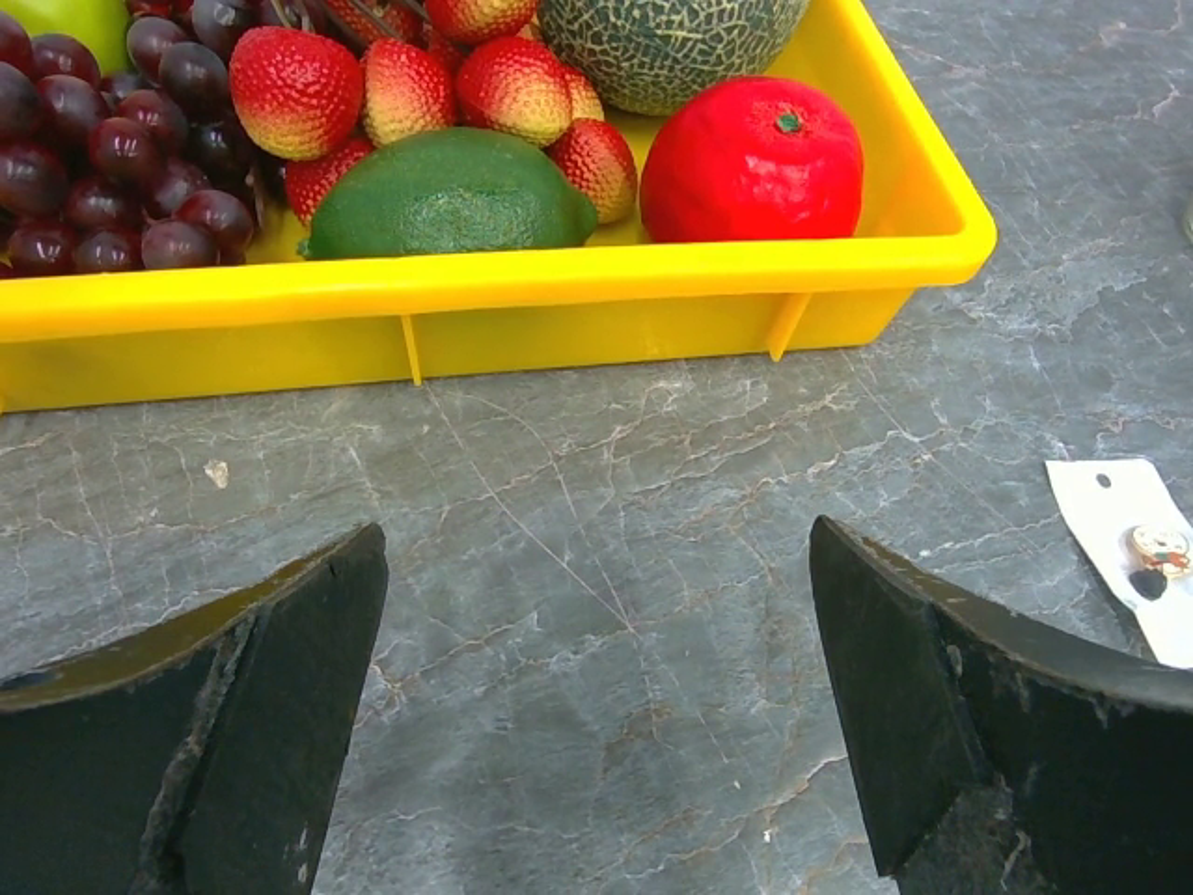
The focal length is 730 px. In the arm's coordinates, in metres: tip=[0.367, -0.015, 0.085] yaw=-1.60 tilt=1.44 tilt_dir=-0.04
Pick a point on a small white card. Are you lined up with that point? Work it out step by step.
Small white card: at (1108, 498)
Going straight down, the gripper lands at: (579, 654)
Gap right in the picture ~ 0.187 m
Gap up in the picture ~ 0.060 m
Picture right, in the arm's axes = (cos(yaw), sin(yaw)) = (cos(-1.60), sin(-1.60)) = (-0.029, -1.000)
Picture up, in the arm's axes = (-sin(yaw), cos(yaw)) = (1.000, -0.029)
Move = gap right * picture right + gap up * picture up = 0.187 * (-0.029, -1.000) + 0.060 * (1.000, -0.029) = (0.055, -0.189) m
New position = tip + move = (0.367, -0.015) + (0.055, -0.189) = (0.422, -0.204) m
Length of the move = sqrt(0.055**2 + (-0.189)**2) = 0.197 m
Lined up (within 0.02 m)? 0.197 >= 0.02, so no
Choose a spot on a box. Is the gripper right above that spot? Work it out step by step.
Box: at (284, 321)
Going straight down, the gripper lands at: (579, 654)
Gap right in the picture ~ -0.084 m
Gap up in the picture ~ 0.072 m
Picture right, in the arm's axes = (cos(yaw), sin(yaw)) = (cos(-1.60), sin(-1.60)) = (-0.029, -1.000)
Picture up, in the arm's axes = (-sin(yaw), cos(yaw)) = (1.000, -0.029)
Move = gap right * picture right + gap up * picture up = -0.084 * (-0.029, -1.000) + 0.072 * (1.000, -0.029) = (0.074, 0.082) m
New position = tip + move = (0.367, -0.015) + (0.074, 0.082) = (0.441, 0.067) m
Length of the move = sqrt(0.074**2 + 0.082**2) = 0.110 m
Lined up (within 0.02 m)? 0.110 >= 0.02, so no
